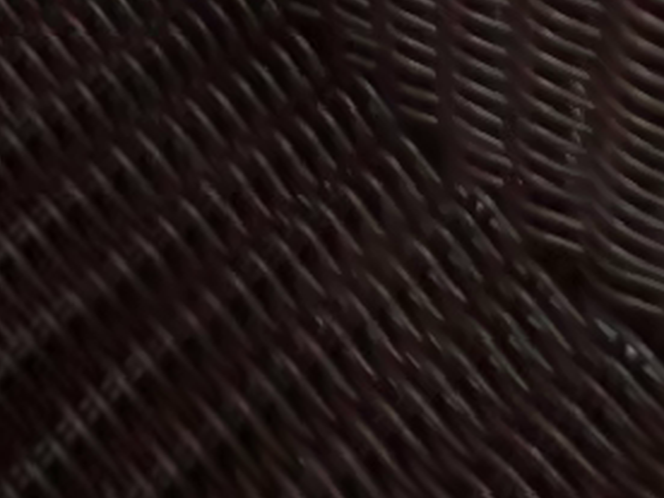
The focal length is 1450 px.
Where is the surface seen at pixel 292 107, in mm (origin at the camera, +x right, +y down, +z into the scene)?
(-10, -35, 364)

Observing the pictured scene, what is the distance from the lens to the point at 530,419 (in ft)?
1.017

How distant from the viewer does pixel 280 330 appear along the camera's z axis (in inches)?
13.18

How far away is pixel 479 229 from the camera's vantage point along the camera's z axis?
0.334 meters

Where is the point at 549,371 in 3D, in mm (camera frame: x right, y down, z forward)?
(47, 27, 314)

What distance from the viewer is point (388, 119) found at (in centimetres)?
35.4

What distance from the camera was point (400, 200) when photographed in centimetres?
34.4

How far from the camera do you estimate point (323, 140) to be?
0.358 meters

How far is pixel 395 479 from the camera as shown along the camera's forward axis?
1.019 ft

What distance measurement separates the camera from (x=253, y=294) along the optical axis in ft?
1.120

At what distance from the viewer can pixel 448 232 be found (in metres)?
0.337

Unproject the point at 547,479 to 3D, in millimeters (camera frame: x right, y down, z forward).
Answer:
(45, 49, 303)
